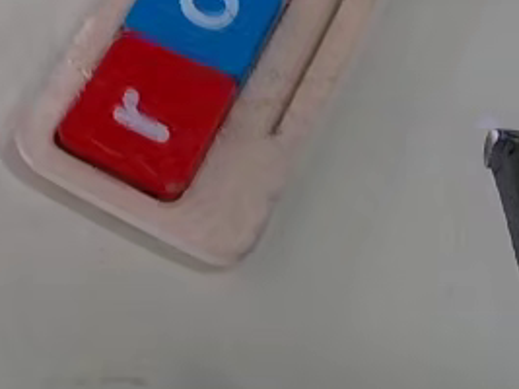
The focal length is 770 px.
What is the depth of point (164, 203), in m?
0.166
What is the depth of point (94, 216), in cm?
16.6
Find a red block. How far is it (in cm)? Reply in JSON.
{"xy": [150, 107], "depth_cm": 16.6}
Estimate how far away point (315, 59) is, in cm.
18.0
